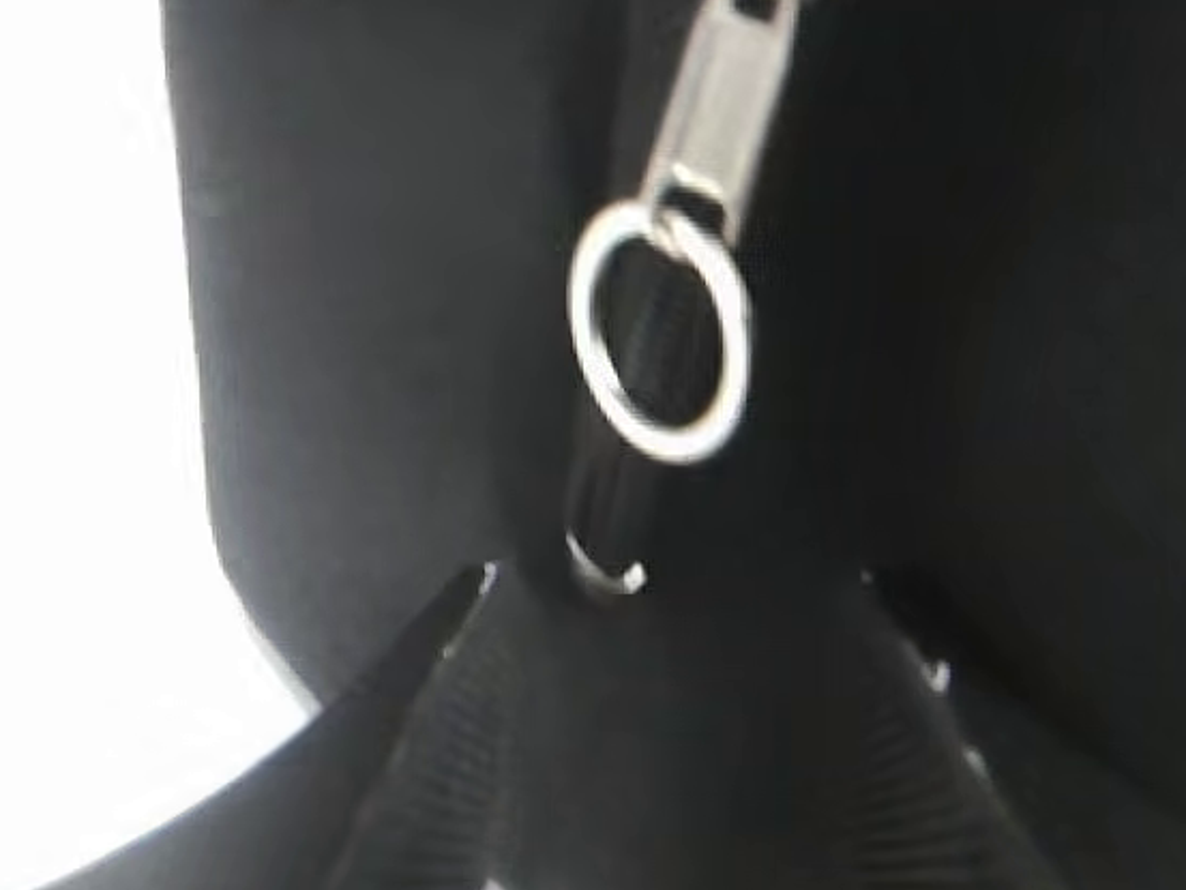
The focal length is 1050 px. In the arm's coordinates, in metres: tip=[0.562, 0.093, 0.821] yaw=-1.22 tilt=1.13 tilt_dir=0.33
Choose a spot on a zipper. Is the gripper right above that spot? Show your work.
Zipper: at (719, 110)
Going straight down, the gripper lands at: (677, 663)
Offset right in the picture ≈ 0.000 m
Offset up in the picture ≈ 0.023 m
Picture right, in the arm's axes = (cos(yaw), sin(yaw)) = (cos(-1.22), sin(-1.22)) = (0.344, -0.939)
Picture up, in the arm's axes = (-sin(yaw), cos(yaw)) = (0.939, 0.344)
Move = offset right · picture right + offset up · picture up = 0.000 · (0.344, -0.939) + 0.023 · (0.939, 0.344) = (0.022, 0.008) m
Goal = tip + move = (0.562, 0.093) + (0.022, 0.008) = (0.584, 0.101) m
Length of the move = √(0.022² + 0.008²) = 0.023 m
Lined up (within 0.02 m)? 0.023 ≥ 0.02, so no
